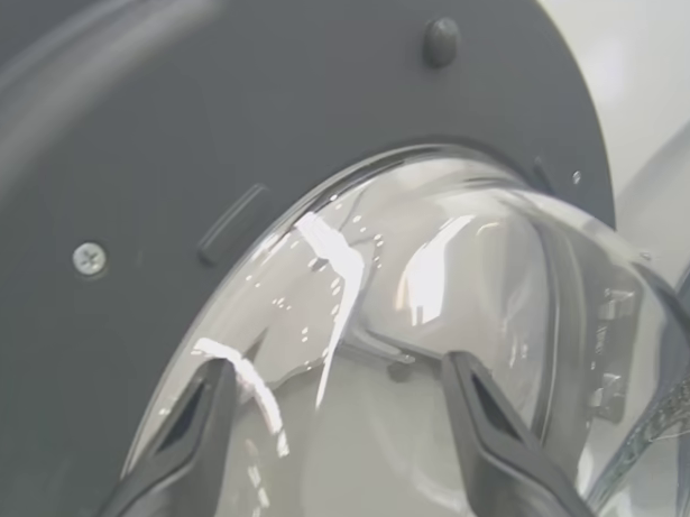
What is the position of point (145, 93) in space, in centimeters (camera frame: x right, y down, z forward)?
(-4.1, -3.4, 11.5)

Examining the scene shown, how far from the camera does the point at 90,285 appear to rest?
0.114 m

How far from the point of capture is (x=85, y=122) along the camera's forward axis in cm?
10.8

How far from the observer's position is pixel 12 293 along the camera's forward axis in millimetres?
104

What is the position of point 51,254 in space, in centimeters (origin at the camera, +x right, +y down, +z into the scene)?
(-5.8, -0.1, 10.7)

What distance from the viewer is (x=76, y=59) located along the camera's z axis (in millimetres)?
108

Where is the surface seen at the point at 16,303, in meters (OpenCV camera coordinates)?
(-0.063, 0.009, 0.105)

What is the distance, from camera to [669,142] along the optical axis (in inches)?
14.79

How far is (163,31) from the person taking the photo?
0.117m

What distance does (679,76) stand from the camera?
1.171 ft

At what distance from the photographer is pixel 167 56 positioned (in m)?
0.117

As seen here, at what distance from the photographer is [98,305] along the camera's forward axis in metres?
0.117
